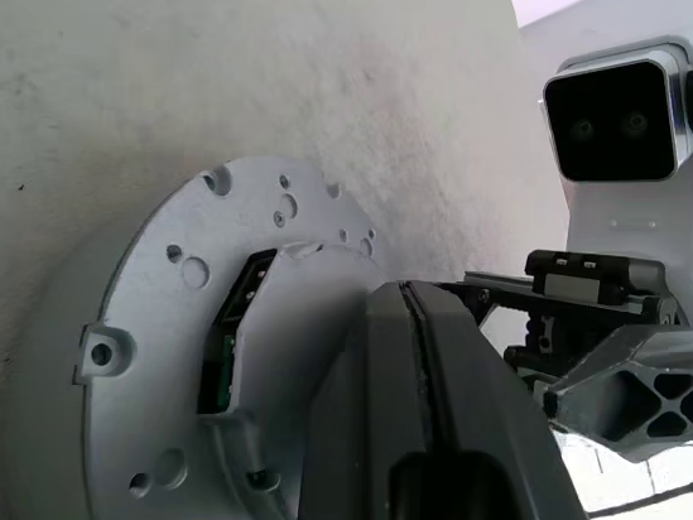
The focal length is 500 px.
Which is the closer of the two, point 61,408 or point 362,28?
point 61,408

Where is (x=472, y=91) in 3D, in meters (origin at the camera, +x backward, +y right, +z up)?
(-0.368, 0.094, 0.126)

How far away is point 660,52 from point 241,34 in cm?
13.4

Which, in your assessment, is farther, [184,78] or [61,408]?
[184,78]

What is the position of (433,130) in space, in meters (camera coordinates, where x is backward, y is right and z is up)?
(-0.286, 0.050, 0.075)

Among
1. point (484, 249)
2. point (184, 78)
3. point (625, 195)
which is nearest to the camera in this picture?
point (184, 78)

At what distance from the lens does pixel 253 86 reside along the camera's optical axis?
15.8cm

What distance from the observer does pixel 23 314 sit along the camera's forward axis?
0.089 metres

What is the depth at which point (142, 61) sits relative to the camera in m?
0.122

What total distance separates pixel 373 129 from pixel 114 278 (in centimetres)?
16.6

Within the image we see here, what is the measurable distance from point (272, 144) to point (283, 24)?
51 mm

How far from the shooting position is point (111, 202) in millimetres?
108

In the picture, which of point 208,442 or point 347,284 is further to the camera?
point 347,284

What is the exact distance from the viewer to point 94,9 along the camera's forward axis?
113 mm

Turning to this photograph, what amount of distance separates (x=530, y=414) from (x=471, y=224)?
0.840 ft

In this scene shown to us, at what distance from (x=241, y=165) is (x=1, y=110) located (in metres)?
0.045

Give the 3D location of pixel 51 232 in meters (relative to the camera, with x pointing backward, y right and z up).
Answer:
(-0.096, -0.058, 0.005)

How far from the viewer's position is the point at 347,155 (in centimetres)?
20.1

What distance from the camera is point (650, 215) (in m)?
0.170

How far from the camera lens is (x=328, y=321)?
0.103m

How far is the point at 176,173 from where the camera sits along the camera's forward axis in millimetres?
125

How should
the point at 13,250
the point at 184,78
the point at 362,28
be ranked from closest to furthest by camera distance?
the point at 13,250
the point at 184,78
the point at 362,28

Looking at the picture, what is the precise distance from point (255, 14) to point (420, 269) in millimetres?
132
